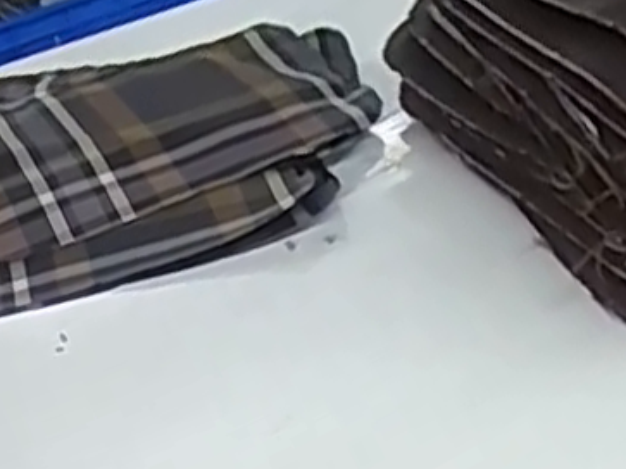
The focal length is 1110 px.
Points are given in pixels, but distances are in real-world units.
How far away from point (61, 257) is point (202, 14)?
25.2cm

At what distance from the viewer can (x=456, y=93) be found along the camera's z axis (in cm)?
47.2

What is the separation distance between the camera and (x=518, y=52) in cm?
42.7

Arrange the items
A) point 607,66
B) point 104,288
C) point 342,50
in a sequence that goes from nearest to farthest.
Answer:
point 607,66 < point 104,288 < point 342,50

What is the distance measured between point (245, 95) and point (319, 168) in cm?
6.0

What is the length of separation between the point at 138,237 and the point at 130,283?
25mm

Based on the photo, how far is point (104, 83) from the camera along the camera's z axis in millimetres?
560

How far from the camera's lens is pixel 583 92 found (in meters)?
0.395

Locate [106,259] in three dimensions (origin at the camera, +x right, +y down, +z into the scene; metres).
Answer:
(-0.084, 0.010, 0.445)

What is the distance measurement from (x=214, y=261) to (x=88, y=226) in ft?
0.187

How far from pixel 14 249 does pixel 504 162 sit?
198 millimetres

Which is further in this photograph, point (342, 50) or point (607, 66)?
point (342, 50)

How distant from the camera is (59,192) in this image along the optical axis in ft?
1.530

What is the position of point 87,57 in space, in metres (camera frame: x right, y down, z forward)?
(-0.120, -0.094, 0.587)

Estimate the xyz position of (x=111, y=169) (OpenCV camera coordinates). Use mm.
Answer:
(-88, -28, 480)

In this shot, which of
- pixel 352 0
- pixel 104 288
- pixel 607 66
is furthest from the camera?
pixel 352 0

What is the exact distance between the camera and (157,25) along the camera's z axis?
0.638 meters

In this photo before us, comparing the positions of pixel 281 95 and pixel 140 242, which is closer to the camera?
pixel 140 242

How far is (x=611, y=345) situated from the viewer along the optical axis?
1.291 ft

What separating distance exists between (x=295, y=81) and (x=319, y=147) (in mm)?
57

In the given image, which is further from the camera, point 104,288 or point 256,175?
point 256,175

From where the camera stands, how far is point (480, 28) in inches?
17.45

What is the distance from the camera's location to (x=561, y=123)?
1.335ft
